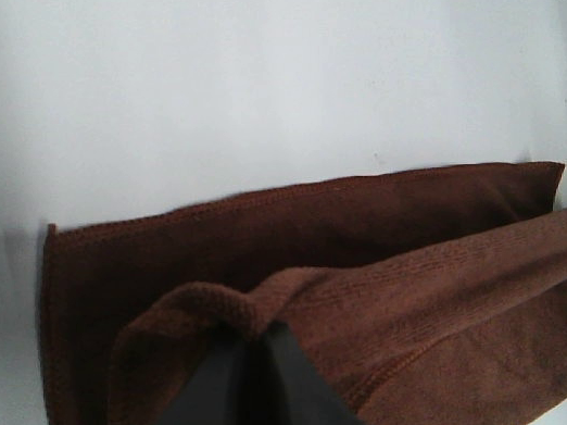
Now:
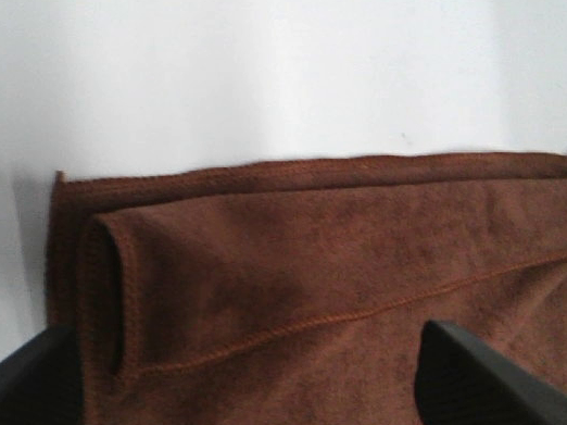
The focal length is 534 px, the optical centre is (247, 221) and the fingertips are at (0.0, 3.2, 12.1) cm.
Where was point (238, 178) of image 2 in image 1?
[221, 212]
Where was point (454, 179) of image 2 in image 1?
[418, 196]
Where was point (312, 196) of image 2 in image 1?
[290, 222]
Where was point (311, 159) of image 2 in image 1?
[287, 186]
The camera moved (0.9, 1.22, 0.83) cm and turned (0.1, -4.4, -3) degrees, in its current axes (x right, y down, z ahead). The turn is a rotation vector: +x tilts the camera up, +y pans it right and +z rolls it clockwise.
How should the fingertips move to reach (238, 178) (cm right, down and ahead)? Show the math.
Match in image 1: (221, 212)
Lens distortion: small
With the camera's turn undone = (221, 212) rotated by (-0.1, 4.4, 3) degrees = (262, 213)
Shift in y = 213 − 178 = 35 px
Pixels from centre = 213 − 221 = -8 px
Depth = (focal length × move down − pixels from centre × move ahead) / shift = (534 × 1.22 − (-8) × 0.83) / 35 = (651.48 − (-6.64)) / 35 = 658.12 / 35 = 18.8 cm
Right of the camera = (x − centre x) × depth / focal length = (238 − 247) × 18.8 / 534 = -0.3 cm
Down from the camera = (y − centre y) × depth / focal length = (178 − 221) × 18.8 / 534 = -1.5 cm
Offset = (right, down, depth) − fingertips = (-0.3, -1.5, 18.8) − (0.0, 3.2, 12.1) = (-0.3, -4.7, 6.7) cm
If I closed now, would that point be between the fingertips? no
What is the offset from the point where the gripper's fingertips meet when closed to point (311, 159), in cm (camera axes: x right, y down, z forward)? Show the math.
Match in image 1: (287, 186)
Lens distortion: small
With the camera's turn undone = (287, 186) rotated by (-0.1, 4.4, 3) degrees = (330, 190)
Shift in y = 190 − 159 = 31 px
Pixels from centre = 190 − 221 = -31 px
Depth = (focal length × move down − pixels from centre × move ahead) / shift = (534 × 1.22 − (-31) × 0.83) / 31 = (651.48 − (-25.73)) / 31 = 677.21 / 31 = 21.8 cm
Right of the camera = (x − centre x) × depth / focal length = (311 − 247) × 21.8 / 534 = 2.6 cm
Down from the camera = (y − centre y) × depth / focal length = (159 − 221) × 21.8 / 534 = -2.5 cm
Offset = (right, down, depth) − fingertips = (2.6, -2.5, 21.8) − (0.0, 3.2, 12.1) = (2.6, -5.7, 9.7) cm
If I closed now, would that point be between the fingertips? no
